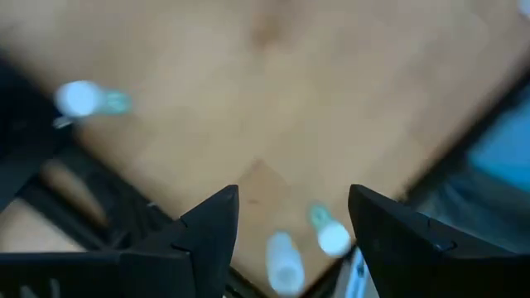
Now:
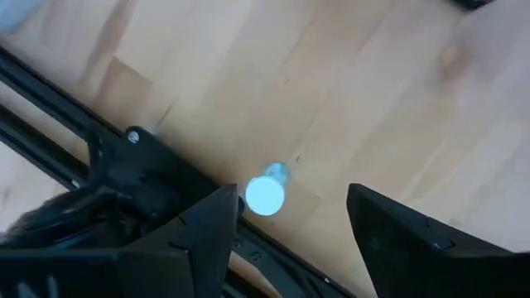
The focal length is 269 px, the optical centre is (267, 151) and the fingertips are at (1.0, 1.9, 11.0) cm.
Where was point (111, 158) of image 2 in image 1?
out of view
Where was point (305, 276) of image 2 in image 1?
[130, 197]
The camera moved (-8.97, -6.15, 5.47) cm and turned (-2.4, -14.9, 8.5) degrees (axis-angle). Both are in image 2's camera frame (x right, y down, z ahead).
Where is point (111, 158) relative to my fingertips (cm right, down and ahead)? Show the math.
Match in image 1: out of view, so can't triangulate
Depth ≈ 24.0 cm
Right of the camera ≈ -14.1 cm
Down from the camera ≈ 0.6 cm
Offset = (right, down, depth) - fingertips = (-14.1, 0.6, 24.0) - (1.0, 1.9, 11.0) = (-15.1, -1.3, 13.0) cm
Between the fingers? no
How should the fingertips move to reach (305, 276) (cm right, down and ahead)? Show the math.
Match in image 1: (130, 197)
Lens distortion: small
Without the rotation = (130, 197) rotated by (2.4, 14.9, -8.5) degrees = (216, 195)
Disparity in x = 216 - 305 = -89 px
Pixels from centre = 216 - 267 = -51 px
Depth = (focal length · move right - pixels from centre · move ahead) / disparity = (269 · (-8.97) - (-51) · 5.47) / (-89) = (-2412.93 - (-278.97)) / (-89) = -2133.96 / (-89) = 24.0 cm
Right of the camera = (x - centre x) · depth / focal length = (305 - 267) · 24.0 / 269 = 3.4 cm
Down from the camera = (y - centre y) · depth / focal length = (276 - 151) · 24.0 / 269 = 11.2 cm
Offset = (right, down, depth) - fingertips = (3.4, 11.2, 24.0) - (1.0, 1.9, 11.0) = (2.4, 9.3, 13.0) cm
Between the fingers? no
